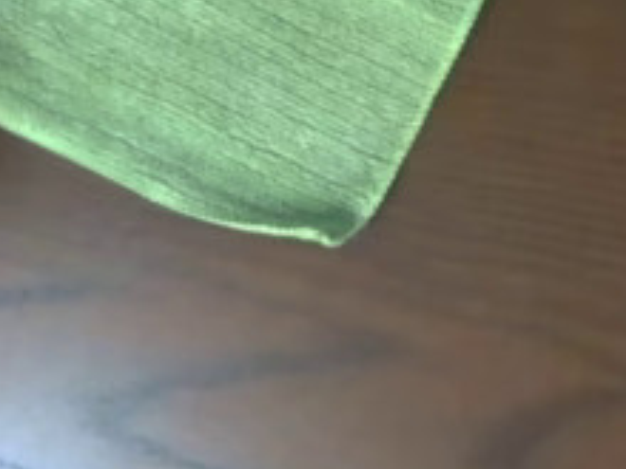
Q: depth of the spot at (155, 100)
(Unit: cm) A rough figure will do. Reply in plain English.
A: 33 cm, roughly.
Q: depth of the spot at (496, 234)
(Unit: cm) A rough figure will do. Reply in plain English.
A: 32 cm, roughly.
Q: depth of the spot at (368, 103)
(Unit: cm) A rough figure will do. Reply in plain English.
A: 32 cm, roughly.
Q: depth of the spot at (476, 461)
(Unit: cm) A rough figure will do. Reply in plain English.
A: 32 cm, roughly.
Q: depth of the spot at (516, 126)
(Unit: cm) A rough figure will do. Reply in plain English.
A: 32 cm, roughly.
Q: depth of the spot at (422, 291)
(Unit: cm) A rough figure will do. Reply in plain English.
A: 33 cm, roughly.
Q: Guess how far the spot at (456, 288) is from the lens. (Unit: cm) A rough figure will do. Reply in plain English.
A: Roughly 32 cm from the viewpoint.
